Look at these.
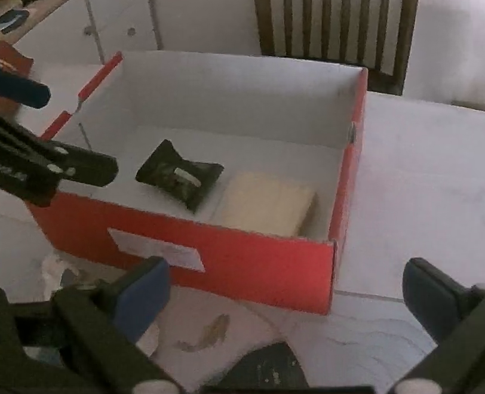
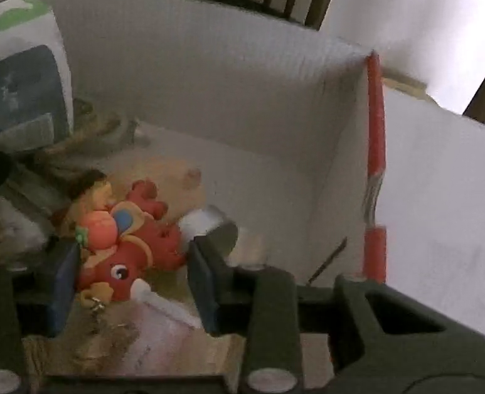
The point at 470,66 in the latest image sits 1131 mm from the camera.
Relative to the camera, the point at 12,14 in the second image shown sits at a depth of 178 mm.
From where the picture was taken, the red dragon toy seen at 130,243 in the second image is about 143 mm away.
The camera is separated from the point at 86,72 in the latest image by 292 mm.
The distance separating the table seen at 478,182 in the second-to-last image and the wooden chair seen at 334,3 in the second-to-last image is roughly 851 mm.
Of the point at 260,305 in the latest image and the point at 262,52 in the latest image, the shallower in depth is the point at 260,305 in the latest image.
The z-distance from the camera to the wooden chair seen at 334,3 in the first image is 1107 mm.
